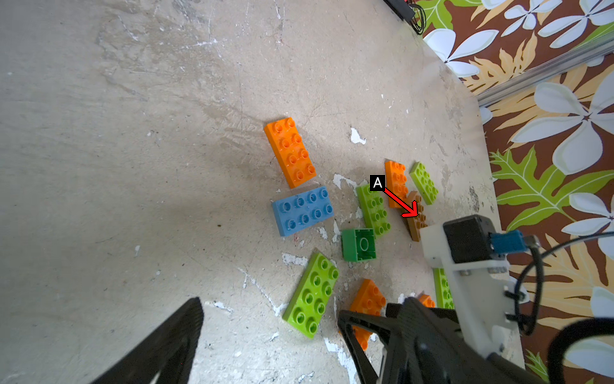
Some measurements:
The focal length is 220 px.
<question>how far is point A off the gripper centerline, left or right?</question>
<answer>156 mm to the right</answer>
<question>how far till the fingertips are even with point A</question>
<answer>191 mm</answer>
